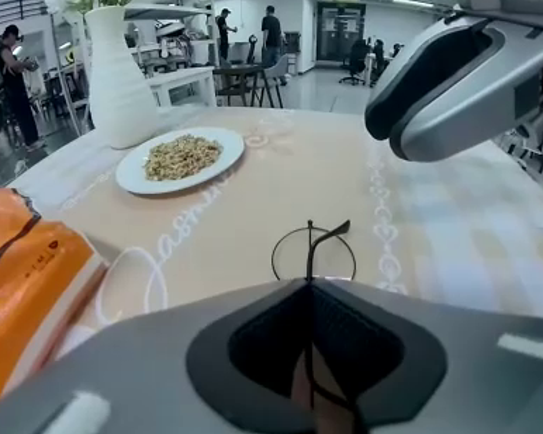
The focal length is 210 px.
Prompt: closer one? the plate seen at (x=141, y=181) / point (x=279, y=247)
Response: Point (x=279, y=247).

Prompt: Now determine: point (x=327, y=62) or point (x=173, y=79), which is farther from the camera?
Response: Point (x=327, y=62).

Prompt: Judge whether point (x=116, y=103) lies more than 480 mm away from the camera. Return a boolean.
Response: False

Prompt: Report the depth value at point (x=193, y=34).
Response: 2038 mm.

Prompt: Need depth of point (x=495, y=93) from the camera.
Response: 48 mm.

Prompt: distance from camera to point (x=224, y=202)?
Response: 188 mm.

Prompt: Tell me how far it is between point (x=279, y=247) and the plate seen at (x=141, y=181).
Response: 160 mm.

